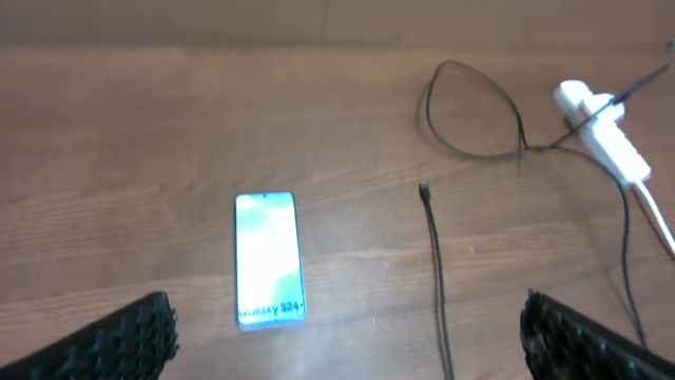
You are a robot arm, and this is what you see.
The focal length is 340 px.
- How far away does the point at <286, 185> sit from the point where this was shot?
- Approximately 46.2 centimetres
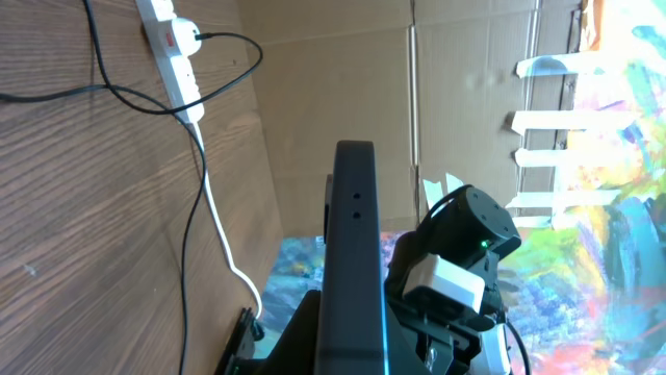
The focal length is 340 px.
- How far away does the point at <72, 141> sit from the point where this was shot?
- Approximately 34.2 centimetres
